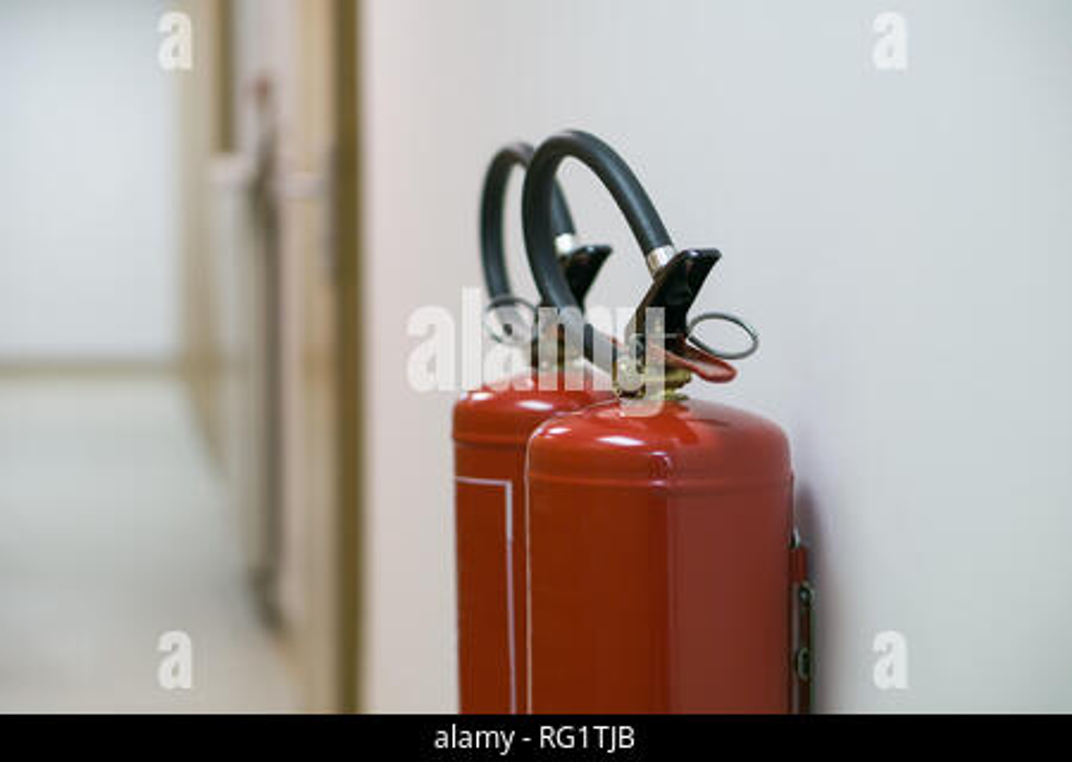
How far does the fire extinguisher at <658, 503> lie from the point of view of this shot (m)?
1.140 m
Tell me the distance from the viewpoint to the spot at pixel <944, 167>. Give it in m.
1.113 m
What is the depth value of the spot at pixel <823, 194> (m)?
1.220 m
